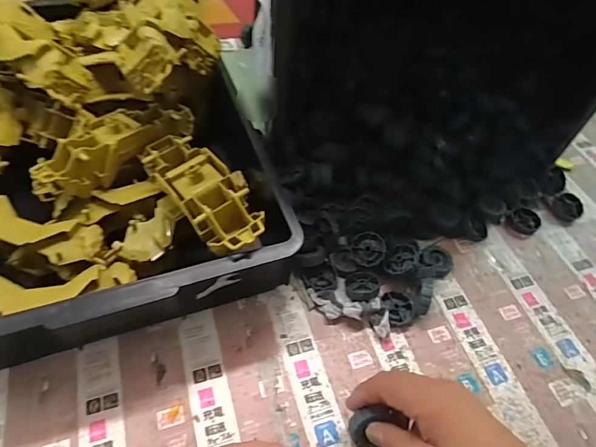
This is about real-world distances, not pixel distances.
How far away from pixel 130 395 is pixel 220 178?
0.218 meters

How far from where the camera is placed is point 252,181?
0.494m

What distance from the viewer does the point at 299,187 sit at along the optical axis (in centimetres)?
50.9

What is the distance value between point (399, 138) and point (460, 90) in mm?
98

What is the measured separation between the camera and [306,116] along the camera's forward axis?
0.526 m

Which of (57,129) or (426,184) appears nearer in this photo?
(57,129)

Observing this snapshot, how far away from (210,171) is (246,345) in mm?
180

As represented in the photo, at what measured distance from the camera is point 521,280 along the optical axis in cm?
49.5

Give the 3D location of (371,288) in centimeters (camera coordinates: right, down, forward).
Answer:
(8.0, 7.1, 44.7)

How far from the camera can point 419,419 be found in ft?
1.012

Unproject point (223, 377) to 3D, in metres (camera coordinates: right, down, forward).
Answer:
(-0.072, 0.150, 0.402)

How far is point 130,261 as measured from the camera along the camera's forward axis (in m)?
0.412

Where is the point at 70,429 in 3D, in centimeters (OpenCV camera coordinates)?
(-20.0, 18.1, 36.3)

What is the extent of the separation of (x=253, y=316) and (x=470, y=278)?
0.868 feet

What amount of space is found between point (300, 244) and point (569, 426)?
1.046 feet

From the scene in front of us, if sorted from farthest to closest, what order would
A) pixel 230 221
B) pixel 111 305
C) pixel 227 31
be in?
pixel 227 31
pixel 230 221
pixel 111 305

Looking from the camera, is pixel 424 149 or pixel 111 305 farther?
pixel 424 149

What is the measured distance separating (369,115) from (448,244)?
20.0 cm

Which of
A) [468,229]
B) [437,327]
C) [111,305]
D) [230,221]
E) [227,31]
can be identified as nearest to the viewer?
[111,305]

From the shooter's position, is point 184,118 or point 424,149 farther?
point 424,149

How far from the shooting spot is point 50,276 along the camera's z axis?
1.452ft

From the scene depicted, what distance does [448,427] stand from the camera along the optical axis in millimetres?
300

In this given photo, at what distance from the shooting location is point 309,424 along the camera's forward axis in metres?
0.384
